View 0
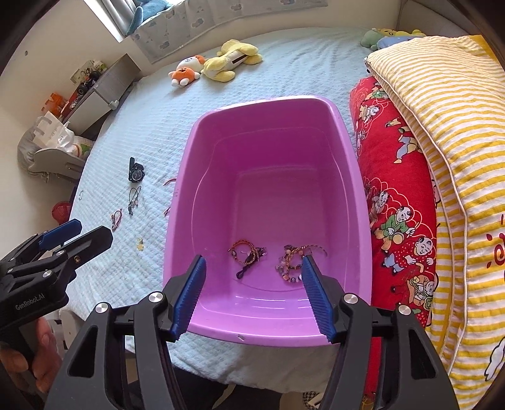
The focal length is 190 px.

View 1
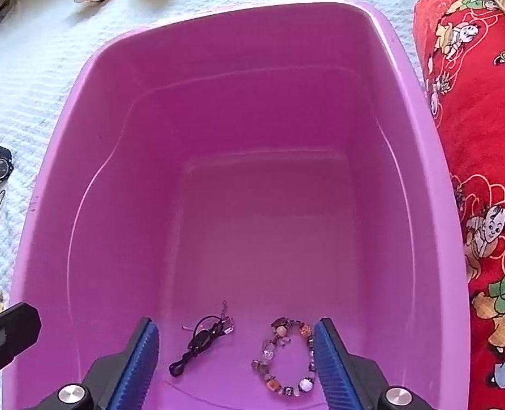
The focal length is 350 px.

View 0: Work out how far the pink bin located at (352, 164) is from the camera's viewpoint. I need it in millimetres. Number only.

217

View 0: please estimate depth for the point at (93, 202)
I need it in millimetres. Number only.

639

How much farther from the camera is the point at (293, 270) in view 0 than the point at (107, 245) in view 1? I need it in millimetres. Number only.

95

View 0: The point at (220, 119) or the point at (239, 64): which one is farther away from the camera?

point at (239, 64)

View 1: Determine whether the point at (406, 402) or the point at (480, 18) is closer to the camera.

point at (406, 402)

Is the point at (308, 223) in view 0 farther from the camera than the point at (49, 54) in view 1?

No

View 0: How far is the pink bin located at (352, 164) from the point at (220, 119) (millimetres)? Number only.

242

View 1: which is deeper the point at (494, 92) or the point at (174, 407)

point at (174, 407)

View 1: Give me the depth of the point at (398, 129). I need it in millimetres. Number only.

202

